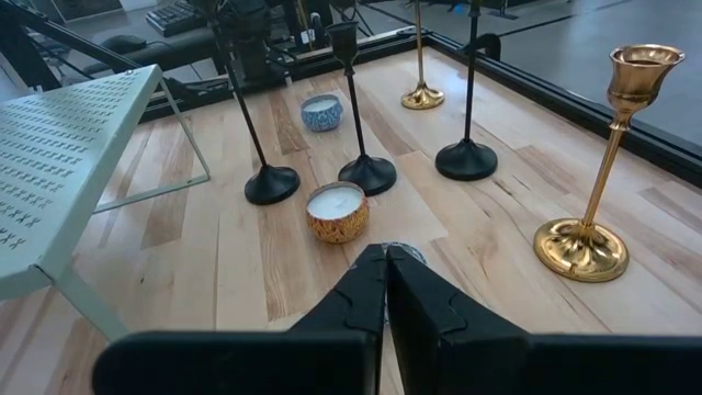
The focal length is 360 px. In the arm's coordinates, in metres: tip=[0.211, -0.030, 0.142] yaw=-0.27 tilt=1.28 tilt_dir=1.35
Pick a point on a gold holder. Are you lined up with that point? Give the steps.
Gold holder: pixel (592, 209)
Going straight down, the gripper lands: below the picture
Error right in the picture ≈ 0.152 m
Error up in the picture ≈ 0.129 m
Picture right, in the arm's axes = (cos(yaw), sin(yaw)) = (cos(-0.27), sin(-0.27)) = (0.964, -0.267)
Picture up, in the arm's axes = (-sin(yaw), cos(yaw)) = (0.267, 0.964)
Move = error right × picture right + error up × picture up = 0.152 × (0.964, -0.267) + 0.129 × (0.267, 0.964) = (0.181, 0.084) m
New position = tip + move = (0.211, -0.030) + (0.181, 0.084) = (0.392, 0.054) m
Distance to move = √(0.181² + 0.084²) = 0.200 m
Lined up (within 0.02 m)? 0.200 ≥ 0.02, so no
